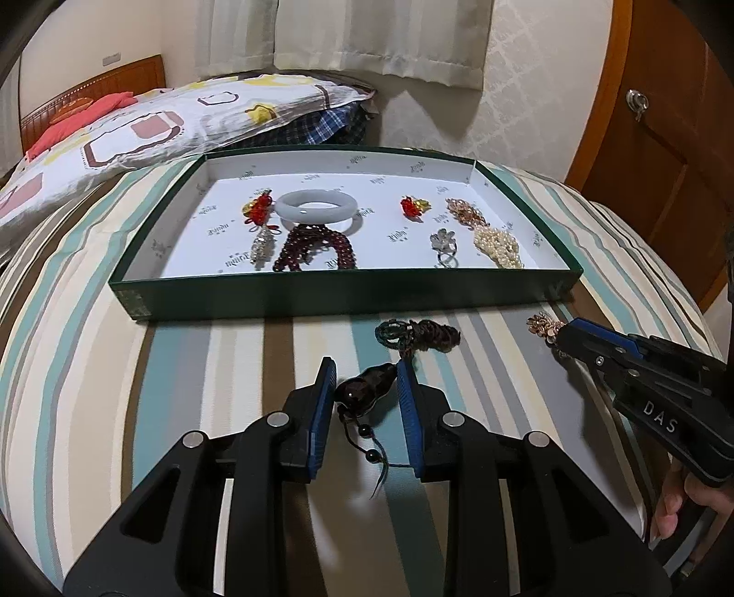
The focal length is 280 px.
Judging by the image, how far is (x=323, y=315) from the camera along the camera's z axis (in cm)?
16.2

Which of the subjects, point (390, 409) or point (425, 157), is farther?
point (425, 157)

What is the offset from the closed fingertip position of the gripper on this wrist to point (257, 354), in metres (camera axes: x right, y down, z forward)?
(-0.059, -0.004, 0.010)

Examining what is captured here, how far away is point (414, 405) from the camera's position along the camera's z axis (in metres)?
0.087

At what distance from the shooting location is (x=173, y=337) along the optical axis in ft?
0.454

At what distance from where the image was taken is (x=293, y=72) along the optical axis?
874 millimetres

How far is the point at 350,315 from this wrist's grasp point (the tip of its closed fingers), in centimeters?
4.4

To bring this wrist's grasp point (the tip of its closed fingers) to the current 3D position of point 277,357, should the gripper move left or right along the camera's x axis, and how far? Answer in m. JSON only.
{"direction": "left", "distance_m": 0.047}

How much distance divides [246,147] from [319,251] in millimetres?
595

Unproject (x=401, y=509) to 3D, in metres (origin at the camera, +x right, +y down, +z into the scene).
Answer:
(0.015, 0.092, 0.096)

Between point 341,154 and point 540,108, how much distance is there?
738 mm

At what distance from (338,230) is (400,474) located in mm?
180

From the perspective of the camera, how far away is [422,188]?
0.299 meters

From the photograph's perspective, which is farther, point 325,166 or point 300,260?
point 325,166

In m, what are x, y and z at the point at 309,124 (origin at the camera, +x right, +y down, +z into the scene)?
(-0.173, -0.513, 0.721)

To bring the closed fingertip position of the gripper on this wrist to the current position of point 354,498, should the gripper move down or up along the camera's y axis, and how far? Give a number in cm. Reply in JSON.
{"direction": "down", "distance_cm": 5.1}

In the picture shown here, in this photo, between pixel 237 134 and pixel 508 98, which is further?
pixel 508 98

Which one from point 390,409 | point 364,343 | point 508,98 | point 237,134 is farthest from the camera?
point 508,98

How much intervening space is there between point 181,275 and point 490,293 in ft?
0.699

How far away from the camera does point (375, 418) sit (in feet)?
0.413

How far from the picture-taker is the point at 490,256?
0.723 ft

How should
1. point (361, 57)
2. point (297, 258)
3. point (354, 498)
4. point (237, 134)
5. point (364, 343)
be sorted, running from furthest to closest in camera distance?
1. point (361, 57)
2. point (237, 134)
3. point (297, 258)
4. point (364, 343)
5. point (354, 498)

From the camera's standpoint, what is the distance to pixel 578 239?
0.947 feet

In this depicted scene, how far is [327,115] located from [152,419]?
34.55 inches

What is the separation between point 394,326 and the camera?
158 mm

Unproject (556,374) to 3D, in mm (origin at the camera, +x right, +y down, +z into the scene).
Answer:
(125, 52, 151)

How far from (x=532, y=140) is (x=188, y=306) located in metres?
0.939
